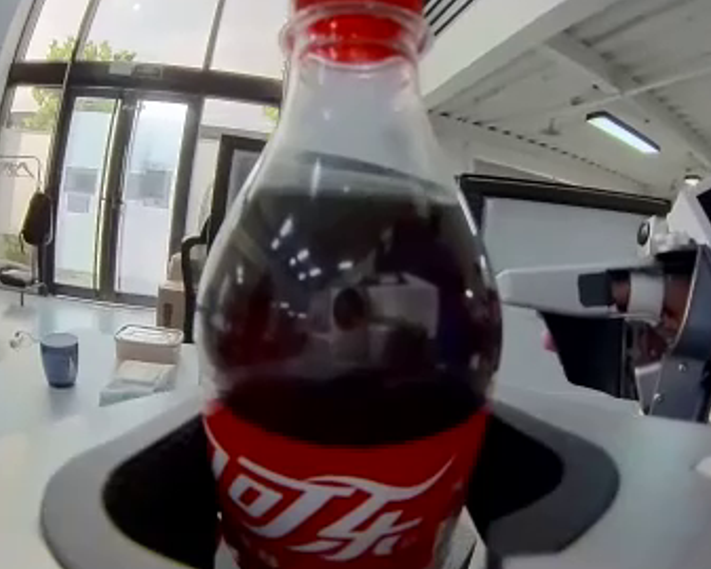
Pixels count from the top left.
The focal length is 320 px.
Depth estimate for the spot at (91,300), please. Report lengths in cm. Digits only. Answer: 300.8
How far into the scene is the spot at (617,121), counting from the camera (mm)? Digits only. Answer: 2179
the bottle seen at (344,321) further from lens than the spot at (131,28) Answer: No
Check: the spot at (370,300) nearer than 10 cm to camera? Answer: Yes
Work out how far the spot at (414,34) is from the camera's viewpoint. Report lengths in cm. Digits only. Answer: 6.1
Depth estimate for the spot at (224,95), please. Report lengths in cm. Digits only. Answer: 294.0
